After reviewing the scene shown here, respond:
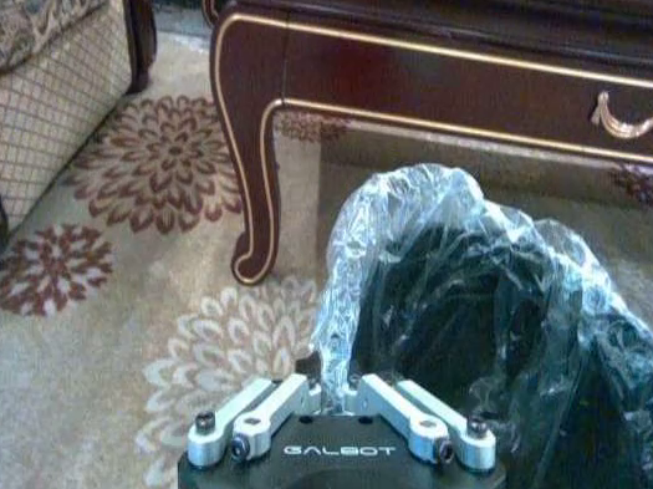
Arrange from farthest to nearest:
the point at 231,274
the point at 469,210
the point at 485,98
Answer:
1. the point at 231,274
2. the point at 485,98
3. the point at 469,210

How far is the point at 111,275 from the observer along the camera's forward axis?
0.80m

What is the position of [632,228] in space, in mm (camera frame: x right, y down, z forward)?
(863, -35, 1176)

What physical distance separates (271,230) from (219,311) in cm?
15.7

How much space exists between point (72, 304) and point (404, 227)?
0.73 metres

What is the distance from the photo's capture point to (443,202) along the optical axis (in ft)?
0.79

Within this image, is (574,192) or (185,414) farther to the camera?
(574,192)

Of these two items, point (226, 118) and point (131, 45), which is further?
point (131, 45)

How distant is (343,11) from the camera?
0.59 metres

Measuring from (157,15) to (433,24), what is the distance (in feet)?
5.02

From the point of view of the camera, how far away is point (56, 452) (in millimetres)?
570

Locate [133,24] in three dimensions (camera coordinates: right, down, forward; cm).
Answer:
(-58.7, -50.3, 118.3)

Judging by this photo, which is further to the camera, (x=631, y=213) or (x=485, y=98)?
(x=631, y=213)

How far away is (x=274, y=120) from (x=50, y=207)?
59.8 cm

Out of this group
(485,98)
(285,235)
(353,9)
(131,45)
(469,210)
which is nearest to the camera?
(469,210)

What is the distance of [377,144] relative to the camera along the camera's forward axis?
4.232 ft

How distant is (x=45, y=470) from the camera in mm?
552

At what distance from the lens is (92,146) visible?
1.06 m

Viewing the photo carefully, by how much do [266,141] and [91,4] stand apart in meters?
0.54

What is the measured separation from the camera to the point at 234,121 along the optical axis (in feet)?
2.19

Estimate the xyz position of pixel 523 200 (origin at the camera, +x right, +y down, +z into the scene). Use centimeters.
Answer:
(56.5, -9.5, 118.7)

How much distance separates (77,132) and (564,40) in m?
1.02

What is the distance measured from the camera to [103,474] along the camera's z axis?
562 mm
